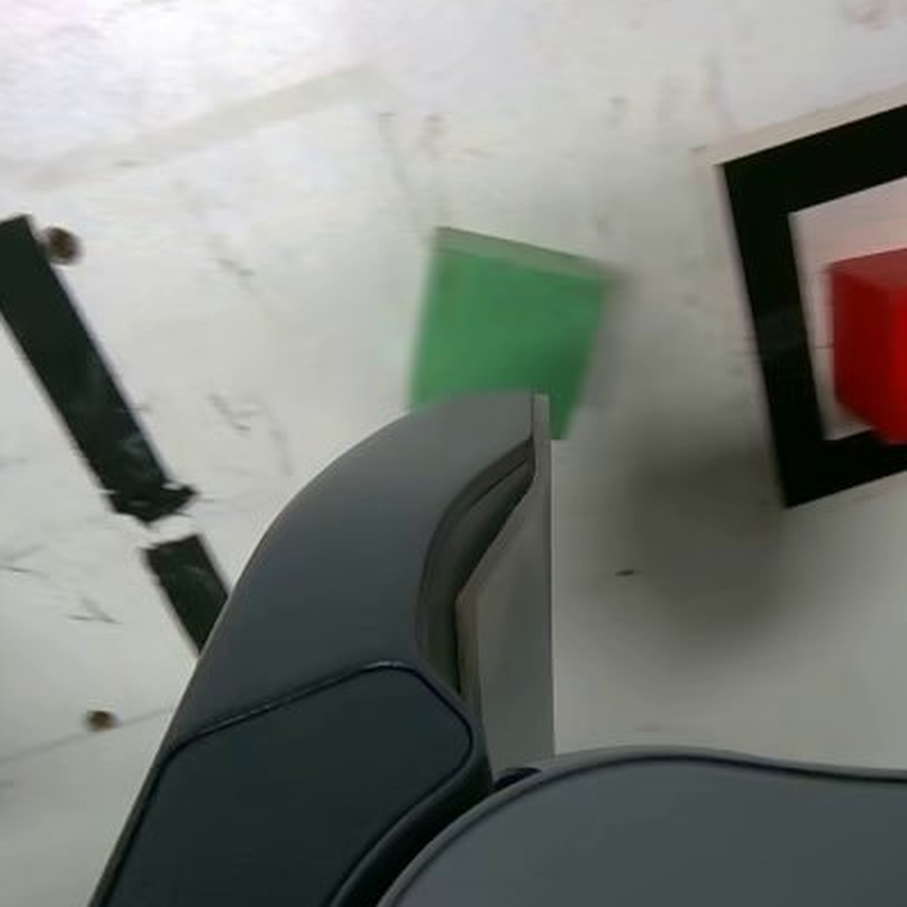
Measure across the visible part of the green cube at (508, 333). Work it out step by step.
Actual size ≈ 4.0 cm
Endpoints: (424, 313), (588, 352)
Apparent size = √((588 - 424)² + (352 - 313)²) = 169 px
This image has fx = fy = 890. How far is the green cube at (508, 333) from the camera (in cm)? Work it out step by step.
Depth = focal length × actual size / apparent size = 890 × 4.0 / 169 = 21.1 cm
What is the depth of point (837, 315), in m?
0.254
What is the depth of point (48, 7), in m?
0.208
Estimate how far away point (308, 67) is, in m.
0.219
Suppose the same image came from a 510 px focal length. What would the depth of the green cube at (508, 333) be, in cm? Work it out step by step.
Depth = focal length × actual size / apparent size = 510 × 4.0 / 169 = 12.1 cm
